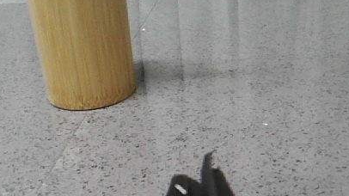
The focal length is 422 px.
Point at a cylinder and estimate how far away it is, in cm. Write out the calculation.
Pixel: (79, 25)
Edge pixels: (34, 32), (127, 17)
Span in pixels = √((127 − 34)² + (32 − 17)²) = 94 px
True span ≈ 7.7 cm
Depth = focal length × true span / span in pixels = 422 × 7.7 / 94 = 34.6 cm
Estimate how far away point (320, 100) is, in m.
0.355
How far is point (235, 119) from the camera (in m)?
0.334
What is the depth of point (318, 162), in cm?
27.5
